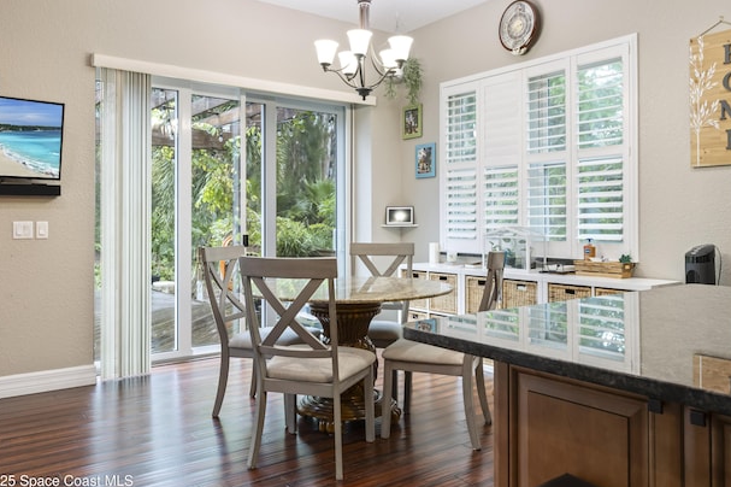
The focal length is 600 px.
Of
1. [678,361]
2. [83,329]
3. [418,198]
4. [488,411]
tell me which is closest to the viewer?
[678,361]

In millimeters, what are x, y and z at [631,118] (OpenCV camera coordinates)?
(1798, -842, 4053)

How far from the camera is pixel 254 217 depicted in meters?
5.22

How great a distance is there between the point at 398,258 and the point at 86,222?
7.29 ft

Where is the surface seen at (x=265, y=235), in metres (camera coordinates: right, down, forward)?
(-0.89, -0.07, 5.27)

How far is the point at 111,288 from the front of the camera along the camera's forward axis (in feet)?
13.9

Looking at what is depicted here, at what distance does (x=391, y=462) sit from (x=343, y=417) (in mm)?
501

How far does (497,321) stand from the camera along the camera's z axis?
1.45 m

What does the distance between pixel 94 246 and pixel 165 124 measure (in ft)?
3.71

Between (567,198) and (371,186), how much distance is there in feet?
6.38

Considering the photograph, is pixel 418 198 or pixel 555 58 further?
pixel 418 198

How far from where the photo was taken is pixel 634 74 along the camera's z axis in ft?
13.2

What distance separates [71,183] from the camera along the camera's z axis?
13.5ft

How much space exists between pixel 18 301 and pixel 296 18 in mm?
3160

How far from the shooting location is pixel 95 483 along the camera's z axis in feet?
8.21

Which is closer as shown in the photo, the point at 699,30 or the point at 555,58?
the point at 699,30

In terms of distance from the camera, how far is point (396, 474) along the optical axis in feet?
8.61

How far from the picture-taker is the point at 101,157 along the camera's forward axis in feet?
13.8

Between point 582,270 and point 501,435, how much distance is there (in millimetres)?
3013

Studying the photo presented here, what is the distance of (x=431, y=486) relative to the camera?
2.51 m

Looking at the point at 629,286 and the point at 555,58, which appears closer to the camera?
the point at 629,286

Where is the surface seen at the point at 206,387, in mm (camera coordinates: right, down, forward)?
(-1070, 969, 3988)

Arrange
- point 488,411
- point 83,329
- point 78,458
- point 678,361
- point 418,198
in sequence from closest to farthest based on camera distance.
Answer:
point 678,361 → point 78,458 → point 488,411 → point 83,329 → point 418,198
